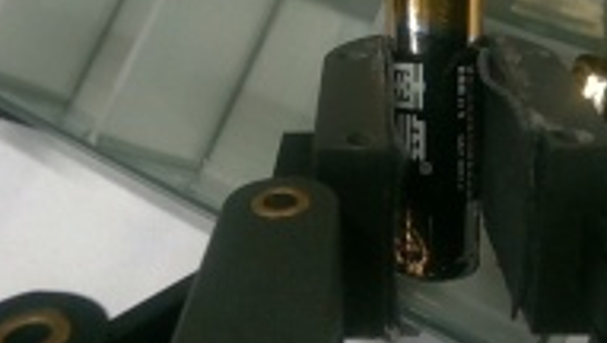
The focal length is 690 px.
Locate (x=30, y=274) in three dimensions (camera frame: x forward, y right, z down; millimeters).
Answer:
(202, -74, 28)

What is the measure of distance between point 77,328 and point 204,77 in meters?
0.113

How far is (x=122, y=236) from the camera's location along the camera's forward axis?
0.632ft

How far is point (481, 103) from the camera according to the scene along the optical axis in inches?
3.45

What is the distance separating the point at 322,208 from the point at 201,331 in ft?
0.060

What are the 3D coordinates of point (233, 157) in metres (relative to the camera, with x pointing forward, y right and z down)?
(0.183, -0.017, -0.004)

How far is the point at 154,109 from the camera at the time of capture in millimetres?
159

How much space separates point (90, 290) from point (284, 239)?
14.1 centimetres

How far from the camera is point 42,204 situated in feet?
0.668

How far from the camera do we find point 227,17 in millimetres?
167

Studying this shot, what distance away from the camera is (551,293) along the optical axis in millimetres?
77

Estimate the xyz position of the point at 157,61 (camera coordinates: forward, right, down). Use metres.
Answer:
(0.153, -0.031, -0.024)

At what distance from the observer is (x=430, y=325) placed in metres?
0.120

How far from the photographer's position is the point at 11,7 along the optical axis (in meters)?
0.175

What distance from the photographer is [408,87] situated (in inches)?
3.47
